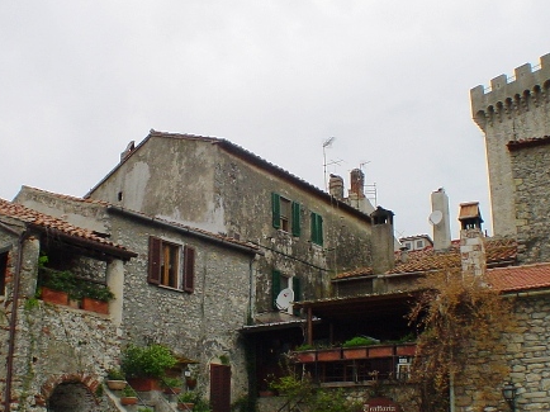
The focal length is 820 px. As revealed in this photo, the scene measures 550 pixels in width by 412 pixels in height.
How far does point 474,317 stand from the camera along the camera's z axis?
58.6 ft

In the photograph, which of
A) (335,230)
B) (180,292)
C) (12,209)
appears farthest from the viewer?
(335,230)

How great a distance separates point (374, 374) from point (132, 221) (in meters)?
8.36

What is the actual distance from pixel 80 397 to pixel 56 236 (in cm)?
392

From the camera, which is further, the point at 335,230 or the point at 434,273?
the point at 335,230

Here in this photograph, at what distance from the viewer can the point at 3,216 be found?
19.3 metres

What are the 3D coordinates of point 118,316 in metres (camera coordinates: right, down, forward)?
(-3.94, 2.77, 20.21)

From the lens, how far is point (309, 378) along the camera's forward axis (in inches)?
828

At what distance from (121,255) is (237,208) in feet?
24.5

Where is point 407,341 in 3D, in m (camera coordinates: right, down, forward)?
(3.22, 3.31, 20.04)

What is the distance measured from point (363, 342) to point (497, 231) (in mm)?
21350

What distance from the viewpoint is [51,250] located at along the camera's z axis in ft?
67.8

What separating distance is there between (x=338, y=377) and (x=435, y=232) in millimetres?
10295

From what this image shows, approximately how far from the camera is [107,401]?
18657mm

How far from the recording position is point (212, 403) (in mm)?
24030

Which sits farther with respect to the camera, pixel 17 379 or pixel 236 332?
pixel 236 332

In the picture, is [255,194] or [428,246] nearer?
[255,194]

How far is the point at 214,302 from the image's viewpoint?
2536cm

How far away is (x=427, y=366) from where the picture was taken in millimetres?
18281

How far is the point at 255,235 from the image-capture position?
91.7 ft

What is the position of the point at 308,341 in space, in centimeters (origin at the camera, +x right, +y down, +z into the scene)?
(91, 368, 2210)

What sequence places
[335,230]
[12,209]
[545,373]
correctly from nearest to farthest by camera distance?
1. [545,373]
2. [12,209]
3. [335,230]

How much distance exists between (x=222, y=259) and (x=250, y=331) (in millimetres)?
2479
